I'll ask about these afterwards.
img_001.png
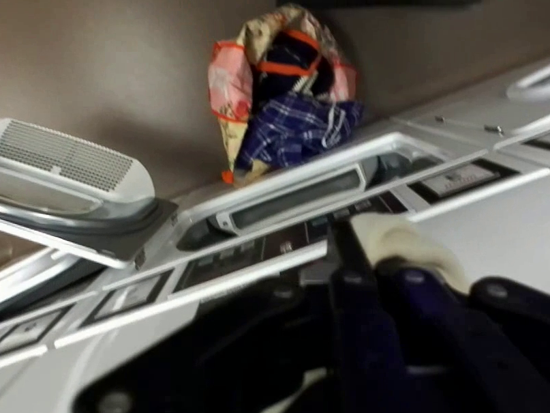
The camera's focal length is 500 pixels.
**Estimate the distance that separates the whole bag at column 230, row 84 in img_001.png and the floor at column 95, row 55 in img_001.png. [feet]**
approximately 1.9 ft

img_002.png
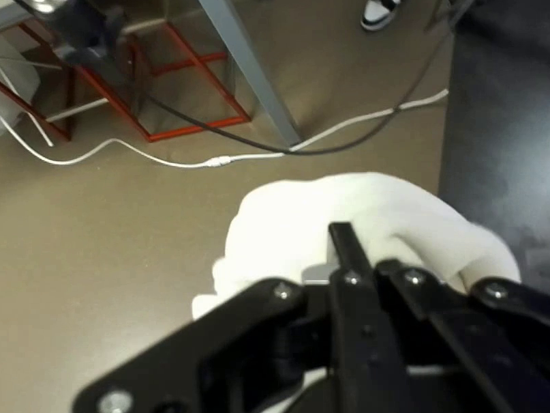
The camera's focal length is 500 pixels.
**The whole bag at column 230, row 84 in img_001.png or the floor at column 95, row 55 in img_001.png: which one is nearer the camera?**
the whole bag

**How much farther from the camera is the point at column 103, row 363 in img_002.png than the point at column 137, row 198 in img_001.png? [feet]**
1.4 ft

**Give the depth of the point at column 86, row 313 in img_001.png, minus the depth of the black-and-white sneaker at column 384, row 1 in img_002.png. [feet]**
-3.0 ft

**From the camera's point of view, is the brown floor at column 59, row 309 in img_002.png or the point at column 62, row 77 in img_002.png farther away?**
the point at column 62, row 77 in img_002.png

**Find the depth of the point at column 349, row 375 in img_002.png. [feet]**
approximately 0.3 ft

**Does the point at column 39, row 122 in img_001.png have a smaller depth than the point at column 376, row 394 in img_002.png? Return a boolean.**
false

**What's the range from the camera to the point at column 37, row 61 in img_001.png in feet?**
approximately 5.3 ft

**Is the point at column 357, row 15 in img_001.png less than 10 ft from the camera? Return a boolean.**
true

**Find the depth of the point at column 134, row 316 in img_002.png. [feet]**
approximately 5.4 ft

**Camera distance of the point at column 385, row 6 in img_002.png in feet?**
approximately 5.5 ft

